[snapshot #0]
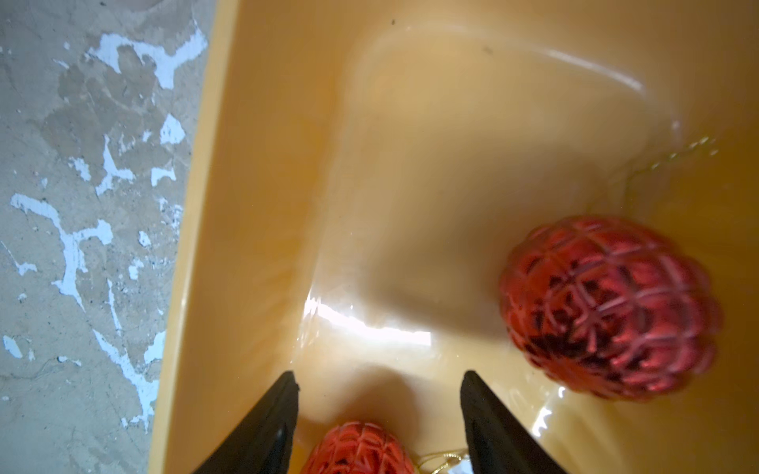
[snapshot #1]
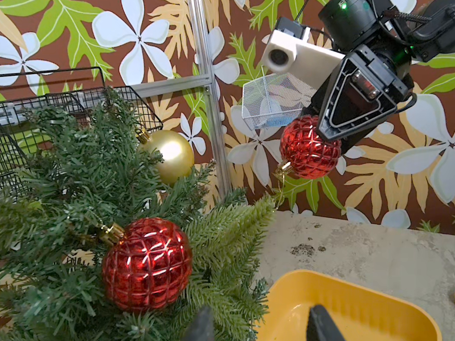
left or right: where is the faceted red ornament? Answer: left
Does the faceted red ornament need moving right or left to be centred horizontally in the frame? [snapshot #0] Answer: left
